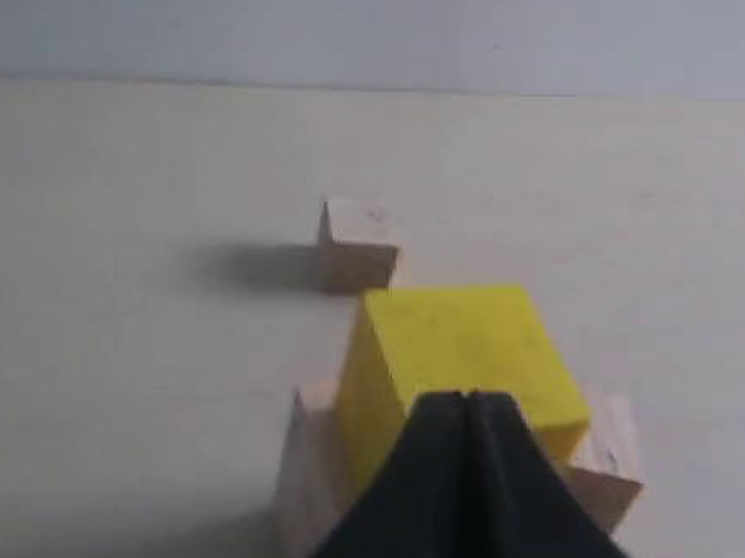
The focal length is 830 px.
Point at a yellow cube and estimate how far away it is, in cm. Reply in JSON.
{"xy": [423, 338], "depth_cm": 26.9}
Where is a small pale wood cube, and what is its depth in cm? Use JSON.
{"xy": [358, 248], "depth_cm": 45.3}
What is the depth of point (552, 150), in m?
0.663
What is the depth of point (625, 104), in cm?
76.0
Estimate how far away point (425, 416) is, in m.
0.106
